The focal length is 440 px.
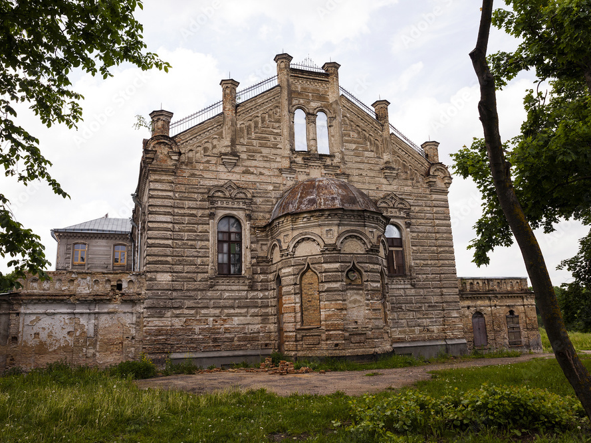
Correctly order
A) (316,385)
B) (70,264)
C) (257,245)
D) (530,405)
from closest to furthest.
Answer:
(530,405), (316,385), (257,245), (70,264)

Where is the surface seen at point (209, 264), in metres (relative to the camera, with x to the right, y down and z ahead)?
(-3.42, 1.68, 17.45)

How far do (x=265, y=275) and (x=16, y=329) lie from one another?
8.92 meters

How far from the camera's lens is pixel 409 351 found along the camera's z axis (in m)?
19.2

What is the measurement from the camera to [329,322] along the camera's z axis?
51.6 ft

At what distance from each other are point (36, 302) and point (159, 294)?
13.3ft

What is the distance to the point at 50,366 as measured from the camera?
1425cm

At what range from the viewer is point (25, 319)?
583 inches

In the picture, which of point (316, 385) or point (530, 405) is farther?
point (316, 385)

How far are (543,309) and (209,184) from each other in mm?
14300

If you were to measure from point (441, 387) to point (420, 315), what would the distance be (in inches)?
388

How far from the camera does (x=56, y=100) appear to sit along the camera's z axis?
8.15 m

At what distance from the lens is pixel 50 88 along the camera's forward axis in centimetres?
795

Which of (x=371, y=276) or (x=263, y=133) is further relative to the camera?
(x=263, y=133)

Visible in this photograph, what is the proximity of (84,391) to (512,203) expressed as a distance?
9.62 meters

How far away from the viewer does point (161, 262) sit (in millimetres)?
16852

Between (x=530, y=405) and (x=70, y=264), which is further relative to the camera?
(x=70, y=264)

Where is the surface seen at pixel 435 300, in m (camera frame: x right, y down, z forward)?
(6.35, 3.60, 20.29)

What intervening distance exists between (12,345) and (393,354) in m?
13.2

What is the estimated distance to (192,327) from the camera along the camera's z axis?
16.8 meters

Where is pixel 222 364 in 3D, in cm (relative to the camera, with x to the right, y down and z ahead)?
(-277, 543, 1671)

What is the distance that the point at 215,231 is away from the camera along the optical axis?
17.8m

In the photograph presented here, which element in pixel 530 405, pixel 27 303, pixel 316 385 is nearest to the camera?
pixel 530 405
